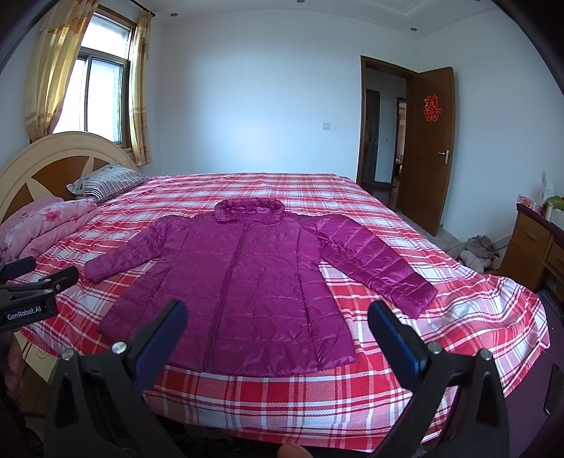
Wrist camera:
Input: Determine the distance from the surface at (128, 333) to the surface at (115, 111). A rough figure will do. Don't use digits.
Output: Seven feet
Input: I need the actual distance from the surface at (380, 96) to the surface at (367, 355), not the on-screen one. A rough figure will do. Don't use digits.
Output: Sixteen feet
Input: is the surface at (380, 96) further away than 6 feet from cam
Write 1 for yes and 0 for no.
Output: 1
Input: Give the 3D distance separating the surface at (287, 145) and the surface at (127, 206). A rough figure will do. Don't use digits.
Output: Seven feet
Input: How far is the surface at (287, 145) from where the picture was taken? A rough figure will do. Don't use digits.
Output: Eight feet
